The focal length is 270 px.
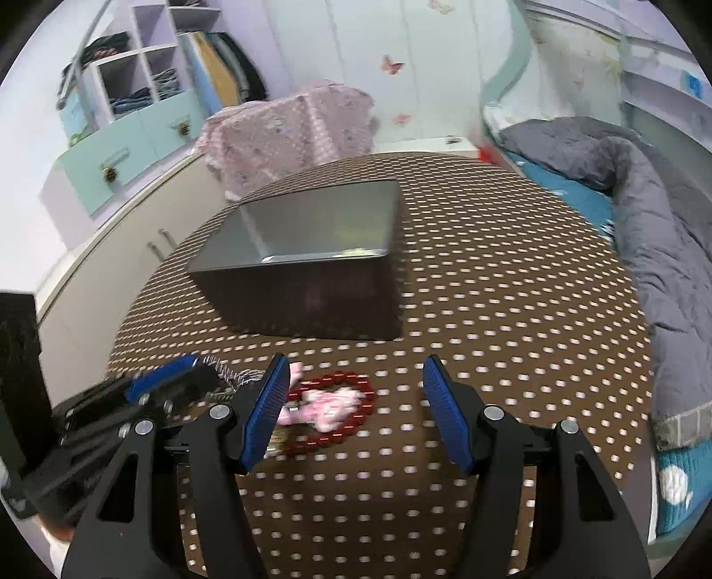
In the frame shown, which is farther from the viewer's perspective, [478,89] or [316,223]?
[478,89]

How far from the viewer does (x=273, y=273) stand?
14.6cm

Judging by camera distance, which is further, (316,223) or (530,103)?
(530,103)

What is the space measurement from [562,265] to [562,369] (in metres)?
0.098

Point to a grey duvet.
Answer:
(667, 250)

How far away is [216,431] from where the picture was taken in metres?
0.064

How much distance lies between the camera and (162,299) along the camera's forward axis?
10.66 inches

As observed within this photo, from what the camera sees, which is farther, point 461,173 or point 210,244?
point 461,173

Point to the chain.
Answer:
(235, 375)

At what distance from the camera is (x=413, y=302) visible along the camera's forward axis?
19.0cm

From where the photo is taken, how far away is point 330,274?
138mm

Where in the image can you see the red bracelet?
(367, 398)

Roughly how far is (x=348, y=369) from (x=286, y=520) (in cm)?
9.9

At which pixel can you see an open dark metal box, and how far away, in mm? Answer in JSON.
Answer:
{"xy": [312, 299], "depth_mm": 156}

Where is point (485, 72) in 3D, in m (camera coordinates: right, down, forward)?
(0.736, -1.229, 1.051)

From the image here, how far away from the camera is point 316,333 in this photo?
0.593 ft

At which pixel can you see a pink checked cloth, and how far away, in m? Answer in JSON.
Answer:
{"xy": [289, 133], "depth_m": 0.859}

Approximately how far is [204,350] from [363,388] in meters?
0.139

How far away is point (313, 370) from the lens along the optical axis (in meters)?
0.169

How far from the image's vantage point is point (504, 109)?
3.734 ft

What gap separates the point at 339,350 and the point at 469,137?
66.55 inches

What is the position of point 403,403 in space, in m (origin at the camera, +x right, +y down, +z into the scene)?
(0.027, 0.062, 0.141)
